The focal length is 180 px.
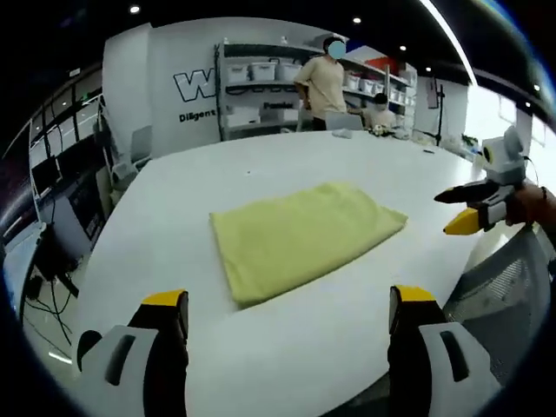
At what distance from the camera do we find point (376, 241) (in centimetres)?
29.1

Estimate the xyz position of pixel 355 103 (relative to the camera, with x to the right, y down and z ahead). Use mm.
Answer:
(1540, -2193, 3197)

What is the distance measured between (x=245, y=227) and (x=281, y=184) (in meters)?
0.196

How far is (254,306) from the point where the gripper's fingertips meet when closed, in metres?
0.113

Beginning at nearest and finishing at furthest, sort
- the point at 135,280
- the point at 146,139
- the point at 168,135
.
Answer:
the point at 135,280
the point at 146,139
the point at 168,135

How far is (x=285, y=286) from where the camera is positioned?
0.230 m

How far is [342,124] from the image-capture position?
1.393 meters

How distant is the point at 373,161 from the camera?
0.679 meters

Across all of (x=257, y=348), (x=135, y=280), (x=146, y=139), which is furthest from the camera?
(x=146, y=139)

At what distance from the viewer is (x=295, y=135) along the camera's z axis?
1.090 meters

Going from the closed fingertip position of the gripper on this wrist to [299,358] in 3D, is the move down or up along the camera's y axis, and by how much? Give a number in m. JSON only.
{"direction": "down", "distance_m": 0.108}

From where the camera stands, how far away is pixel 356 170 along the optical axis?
57.9 cm

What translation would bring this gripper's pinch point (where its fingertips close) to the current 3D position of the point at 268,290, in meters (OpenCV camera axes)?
(-0.015, 0.057, 0.100)

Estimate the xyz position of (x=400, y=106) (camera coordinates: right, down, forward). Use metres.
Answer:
(2.954, -2.541, 3.364)

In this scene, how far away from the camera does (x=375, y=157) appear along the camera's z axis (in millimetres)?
728

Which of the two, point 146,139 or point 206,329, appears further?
point 146,139

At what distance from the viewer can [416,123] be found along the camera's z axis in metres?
3.429

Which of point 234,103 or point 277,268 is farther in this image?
point 234,103

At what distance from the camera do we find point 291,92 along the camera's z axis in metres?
2.626

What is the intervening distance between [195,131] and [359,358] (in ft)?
9.170

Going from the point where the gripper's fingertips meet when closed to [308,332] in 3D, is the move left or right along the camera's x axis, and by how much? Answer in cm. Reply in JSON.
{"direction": "right", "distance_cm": 3.3}

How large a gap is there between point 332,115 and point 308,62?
675mm

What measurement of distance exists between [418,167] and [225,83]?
197.8cm

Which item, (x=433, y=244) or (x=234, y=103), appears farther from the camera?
(x=234, y=103)

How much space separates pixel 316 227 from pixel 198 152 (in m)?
0.796

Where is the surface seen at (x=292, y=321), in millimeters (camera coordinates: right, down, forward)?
(12, 133, 187)

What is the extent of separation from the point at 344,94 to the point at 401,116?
6.035ft
